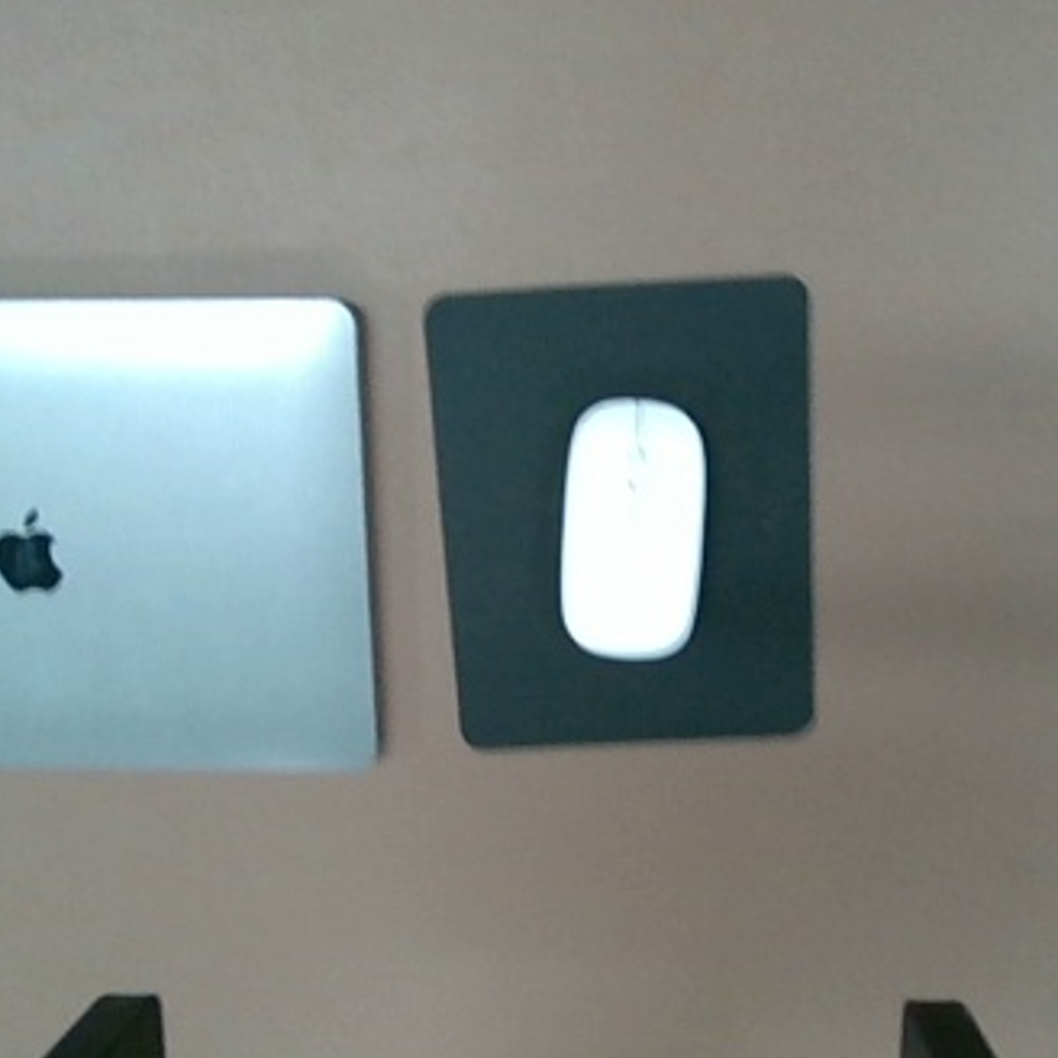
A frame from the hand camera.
the white mouse size along longest axis (centimetres): 11.4
width (the white mouse) (centimetres): 5.9
the laptop range from camera (centimetres): 54.7
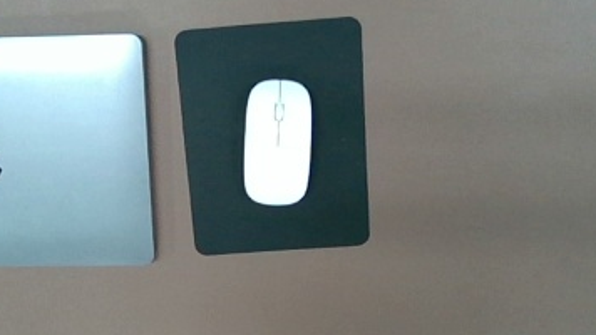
the white mouse range from camera (centimetres): 56.1
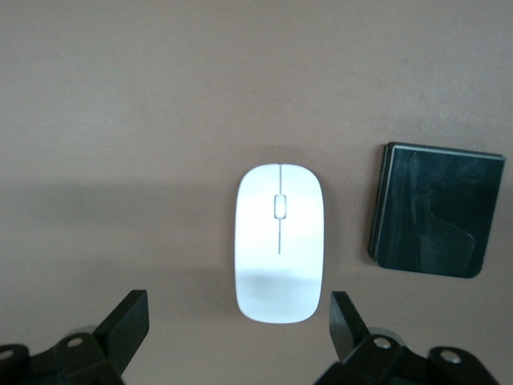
the mouse range from camera (centimetres): 19.8
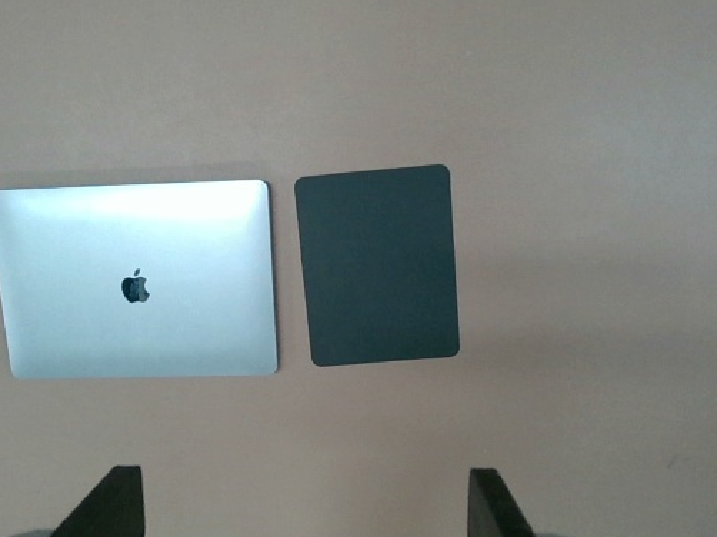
the laptop seen at (137, 280) range from camera (centimetres): 59.9
